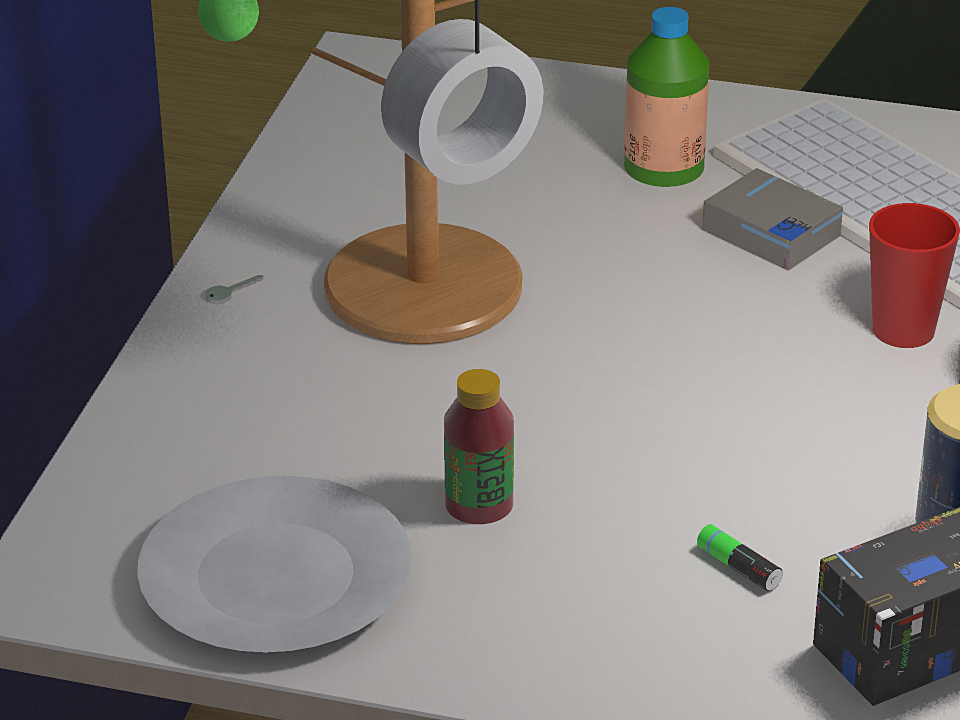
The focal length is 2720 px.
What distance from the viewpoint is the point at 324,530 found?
1920 millimetres

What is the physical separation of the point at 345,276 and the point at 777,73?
210.0 cm

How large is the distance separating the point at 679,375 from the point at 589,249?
186mm

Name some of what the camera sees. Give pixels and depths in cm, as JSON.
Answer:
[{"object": "plate", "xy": [274, 564], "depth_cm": 189.1}, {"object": "key", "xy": [227, 292], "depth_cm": 216.4}]

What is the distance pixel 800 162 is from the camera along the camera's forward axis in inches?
90.35

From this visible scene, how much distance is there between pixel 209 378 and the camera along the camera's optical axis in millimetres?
2076

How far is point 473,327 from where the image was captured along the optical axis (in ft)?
6.93

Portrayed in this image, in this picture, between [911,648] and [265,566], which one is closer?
[911,648]

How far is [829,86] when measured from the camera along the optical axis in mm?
3204

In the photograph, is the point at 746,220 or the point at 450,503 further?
the point at 746,220

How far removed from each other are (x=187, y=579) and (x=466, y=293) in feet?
1.27

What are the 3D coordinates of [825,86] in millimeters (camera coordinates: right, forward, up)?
(407, 3204, 322)

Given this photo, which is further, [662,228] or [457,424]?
[662,228]

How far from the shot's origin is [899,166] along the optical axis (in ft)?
7.51

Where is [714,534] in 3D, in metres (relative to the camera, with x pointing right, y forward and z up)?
(0.163, 1.893, -0.121)

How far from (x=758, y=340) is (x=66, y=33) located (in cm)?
68.7

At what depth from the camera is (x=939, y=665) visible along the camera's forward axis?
178.9 centimetres

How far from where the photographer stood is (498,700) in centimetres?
178.3
